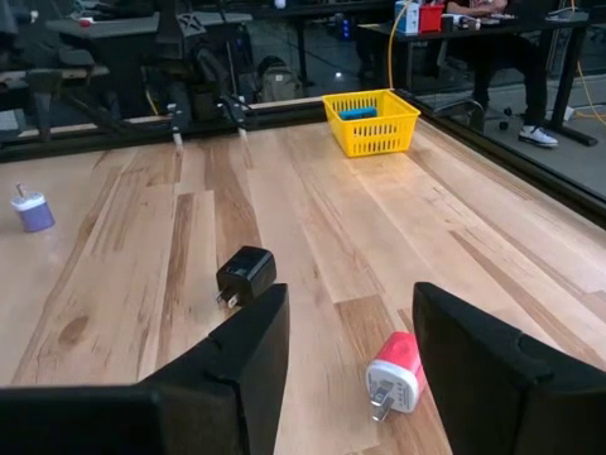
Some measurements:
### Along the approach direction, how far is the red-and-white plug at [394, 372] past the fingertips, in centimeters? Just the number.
8.4

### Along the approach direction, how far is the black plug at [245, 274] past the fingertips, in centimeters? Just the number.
18.2

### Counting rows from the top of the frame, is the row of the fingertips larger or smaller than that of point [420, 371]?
smaller

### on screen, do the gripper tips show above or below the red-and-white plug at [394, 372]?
above

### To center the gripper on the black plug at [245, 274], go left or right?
left

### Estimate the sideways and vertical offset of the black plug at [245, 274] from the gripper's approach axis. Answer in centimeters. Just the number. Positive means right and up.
(-6.6, -8.6)

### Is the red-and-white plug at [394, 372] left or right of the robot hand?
right

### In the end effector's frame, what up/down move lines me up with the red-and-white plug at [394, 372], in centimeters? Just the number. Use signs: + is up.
-9.5

